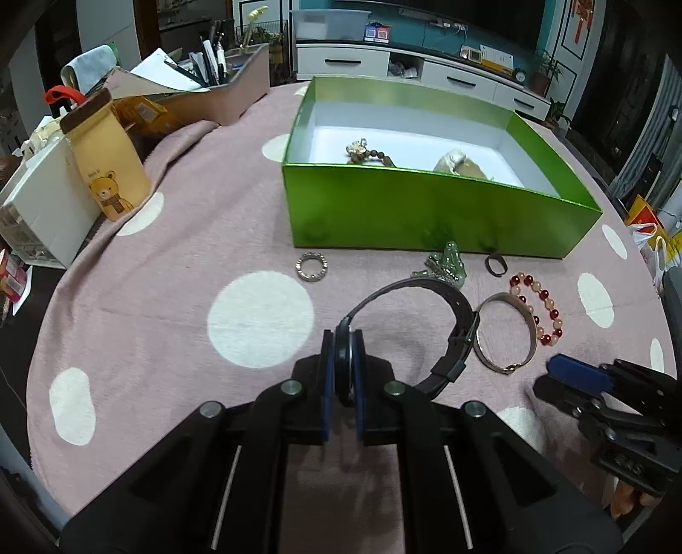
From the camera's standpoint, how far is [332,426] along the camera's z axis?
0.416ft

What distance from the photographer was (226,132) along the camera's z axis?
0.30 metres

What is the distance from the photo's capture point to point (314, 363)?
0.310ft

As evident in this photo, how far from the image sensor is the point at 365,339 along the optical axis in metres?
0.16

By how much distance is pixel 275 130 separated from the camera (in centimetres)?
30.1

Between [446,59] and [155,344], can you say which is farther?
[446,59]

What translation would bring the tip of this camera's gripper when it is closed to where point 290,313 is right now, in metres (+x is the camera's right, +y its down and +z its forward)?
(-0.032, -0.007, 0.035)

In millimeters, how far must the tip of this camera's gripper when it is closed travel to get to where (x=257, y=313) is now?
64

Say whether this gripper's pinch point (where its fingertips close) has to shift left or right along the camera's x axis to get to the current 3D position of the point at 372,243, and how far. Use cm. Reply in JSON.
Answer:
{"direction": "right", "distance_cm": 2.3}

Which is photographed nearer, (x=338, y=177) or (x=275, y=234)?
(x=338, y=177)

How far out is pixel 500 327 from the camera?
16.4 centimetres

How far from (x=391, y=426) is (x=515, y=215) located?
0.17m

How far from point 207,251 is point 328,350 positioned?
0.14 m

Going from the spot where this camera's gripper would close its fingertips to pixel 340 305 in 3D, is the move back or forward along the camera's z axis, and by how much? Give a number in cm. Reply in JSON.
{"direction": "forward", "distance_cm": 3.9}

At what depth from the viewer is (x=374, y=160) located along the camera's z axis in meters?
0.26

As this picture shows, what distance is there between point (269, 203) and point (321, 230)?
0.240ft

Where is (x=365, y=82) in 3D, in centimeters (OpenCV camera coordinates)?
(2.8, -22.2, 25.1)

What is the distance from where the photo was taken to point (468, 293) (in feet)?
0.59

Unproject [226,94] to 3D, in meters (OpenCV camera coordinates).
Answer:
(-0.158, -0.243, 0.276)

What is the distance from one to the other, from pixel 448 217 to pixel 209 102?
1.135 ft

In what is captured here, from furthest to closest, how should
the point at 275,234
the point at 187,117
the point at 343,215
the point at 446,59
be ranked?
the point at 446,59 > the point at 187,117 > the point at 275,234 > the point at 343,215

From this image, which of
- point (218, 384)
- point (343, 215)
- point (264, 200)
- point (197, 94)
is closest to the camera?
point (218, 384)

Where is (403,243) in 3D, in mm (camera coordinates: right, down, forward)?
(46, -19, 191)

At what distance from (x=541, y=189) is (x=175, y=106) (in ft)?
1.62

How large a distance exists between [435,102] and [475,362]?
29.8 cm

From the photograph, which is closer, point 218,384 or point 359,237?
point 218,384

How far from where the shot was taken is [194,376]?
0.14m
